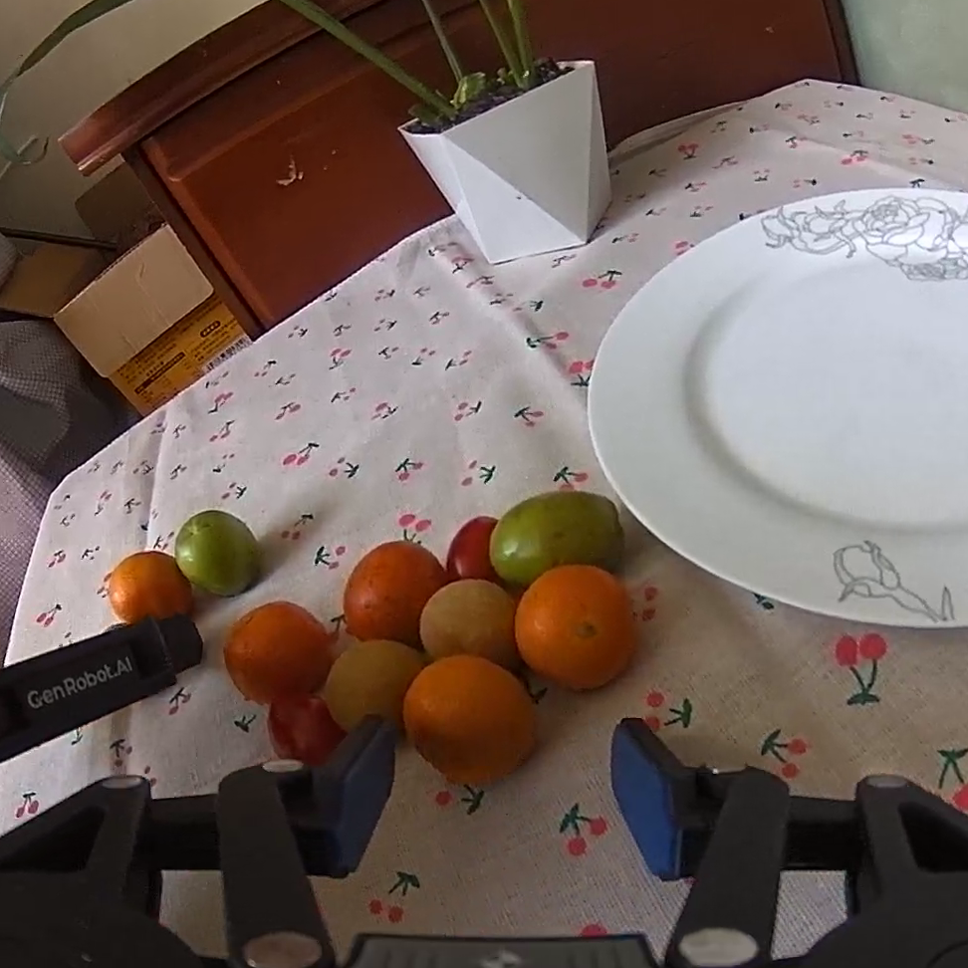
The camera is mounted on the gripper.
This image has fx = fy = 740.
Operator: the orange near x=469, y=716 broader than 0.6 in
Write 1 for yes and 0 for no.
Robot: 1
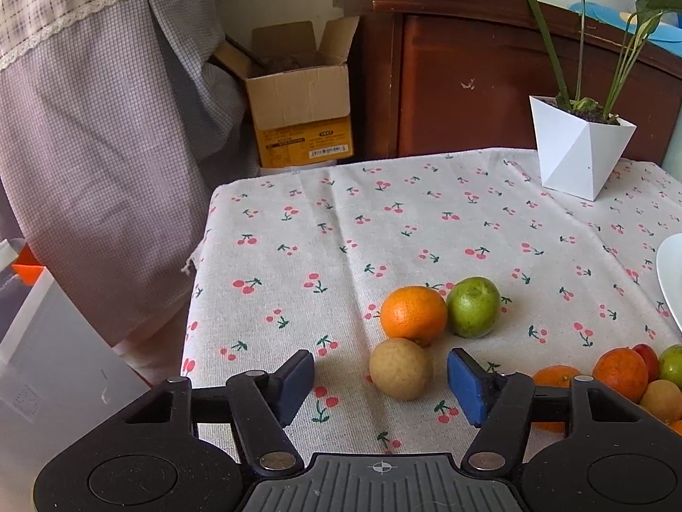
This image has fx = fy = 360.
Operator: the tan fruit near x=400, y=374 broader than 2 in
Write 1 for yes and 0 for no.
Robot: 0
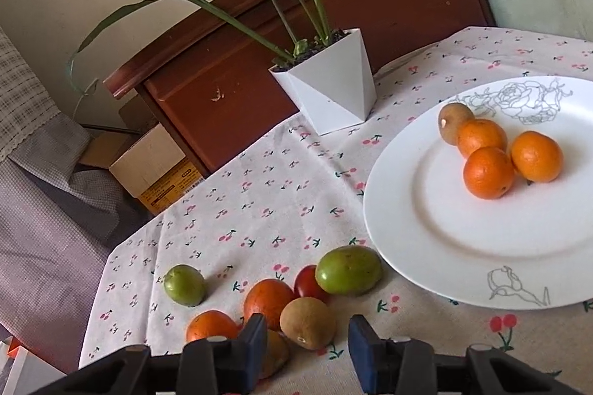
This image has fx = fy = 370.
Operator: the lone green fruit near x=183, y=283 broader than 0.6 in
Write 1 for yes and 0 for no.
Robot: 1
